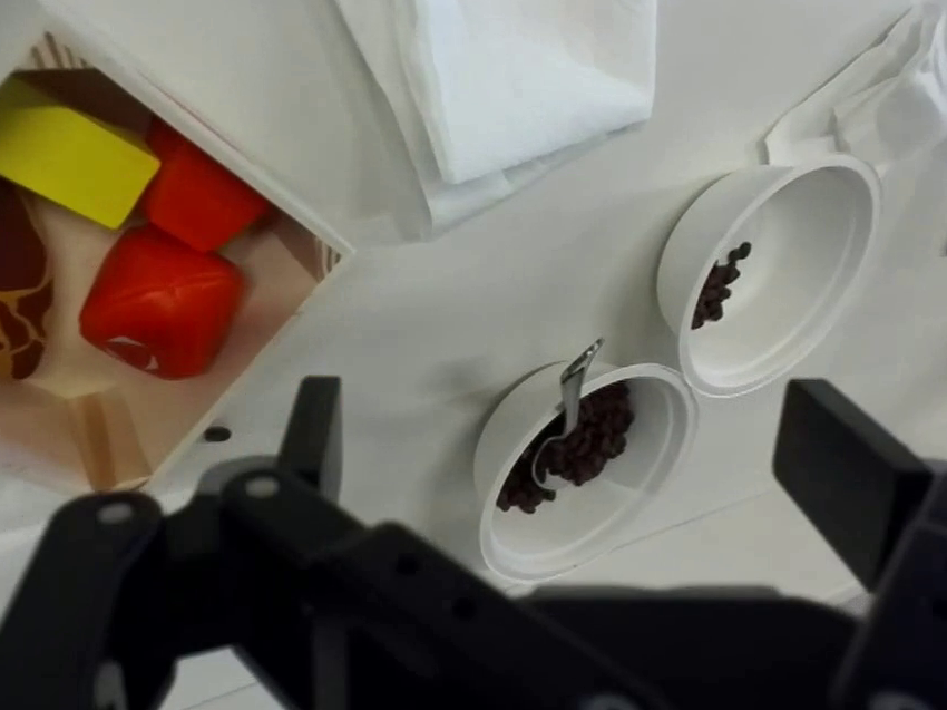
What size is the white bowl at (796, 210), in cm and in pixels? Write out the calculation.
Real size ≈ 13.9 cm
Edge pixels: (693, 385), (820, 158)
Apparent size = √((820 - 693)² + (385 - 158)²) = 260 px
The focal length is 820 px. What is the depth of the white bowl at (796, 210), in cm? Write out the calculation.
Depth = focal length · real size / apparent size = 820 · 13.9 / 260 = 43.8 cm
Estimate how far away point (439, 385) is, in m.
0.45
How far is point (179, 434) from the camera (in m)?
0.33
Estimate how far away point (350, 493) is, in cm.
45.6
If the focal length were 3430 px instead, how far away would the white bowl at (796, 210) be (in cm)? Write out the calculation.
Depth = focal length · real size / apparent size = 3430 · 13.9 / 260 = 183.4 cm
